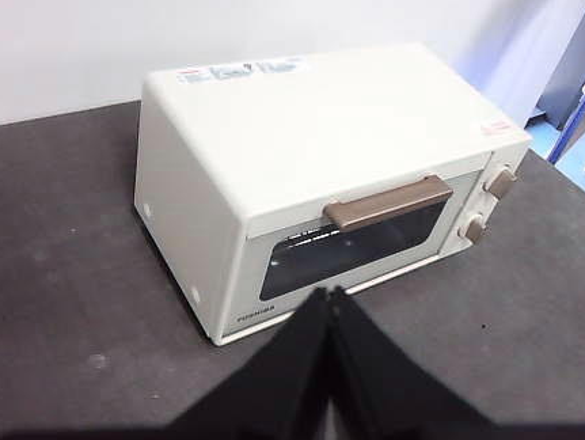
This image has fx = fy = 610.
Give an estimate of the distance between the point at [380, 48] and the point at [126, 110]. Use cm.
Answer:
about 37.5 cm
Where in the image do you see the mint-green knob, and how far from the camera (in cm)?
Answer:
I can't tell, because I don't see any mint-green knob.
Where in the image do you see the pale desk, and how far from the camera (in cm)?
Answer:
No pale desk in view, so I can't say.
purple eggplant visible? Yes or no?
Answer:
no
